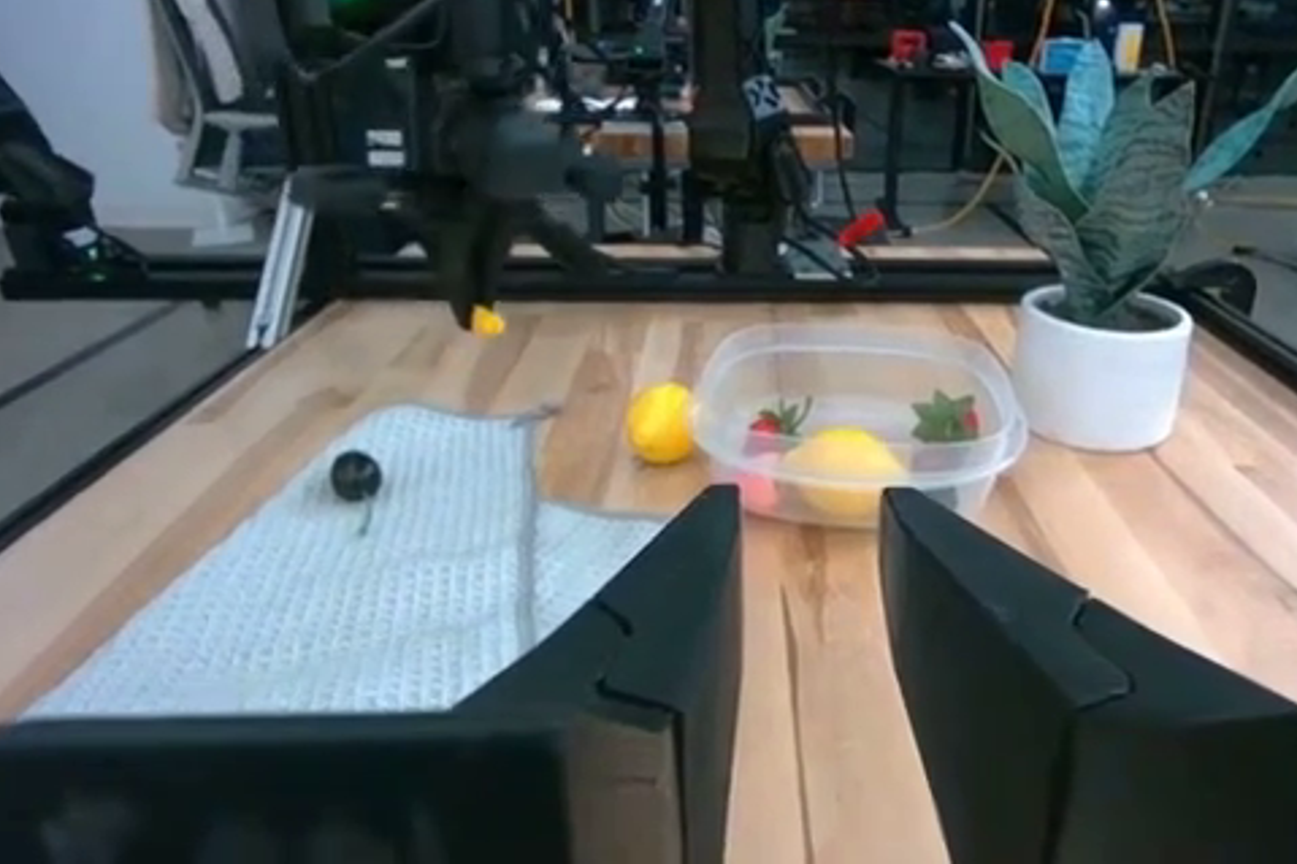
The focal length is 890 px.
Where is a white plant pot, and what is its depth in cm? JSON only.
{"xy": [1097, 377], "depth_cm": 49.3}
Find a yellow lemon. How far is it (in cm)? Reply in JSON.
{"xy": [659, 415], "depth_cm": 47.1}
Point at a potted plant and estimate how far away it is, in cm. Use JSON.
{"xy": [1111, 171], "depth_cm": 45.0}
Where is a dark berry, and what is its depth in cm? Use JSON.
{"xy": [358, 480], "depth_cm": 43.1}
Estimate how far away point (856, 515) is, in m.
0.415
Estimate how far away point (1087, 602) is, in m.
0.076
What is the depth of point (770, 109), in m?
0.694
